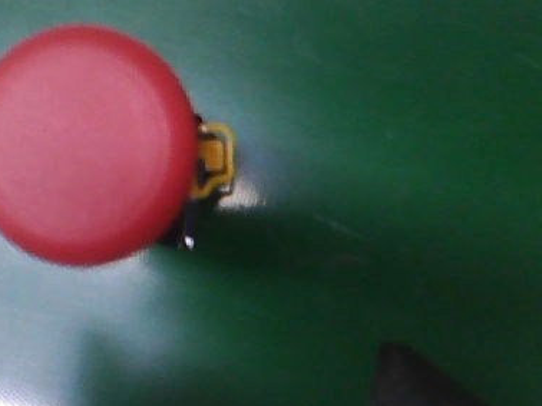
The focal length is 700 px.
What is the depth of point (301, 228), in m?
0.183
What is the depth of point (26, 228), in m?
0.088
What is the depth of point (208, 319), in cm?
18.5
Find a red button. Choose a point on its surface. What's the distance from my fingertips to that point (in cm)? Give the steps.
Where the fingertips would meet: at (188, 405), depth ≈ 11.7 cm
Red button: at (83, 126), depth ≈ 8.7 cm
Forward = object depth − fingertip depth = 8.7 − 11.7 = -3.0 cm
Right of the fingertips ≈ -1.4 cm
Down from the fingertips ≈ -4.2 cm
Total distance = √(forward² + right² + down²) = √((-3.0)² + (-1.4)² + (-4.2)²) = 5.3 cm
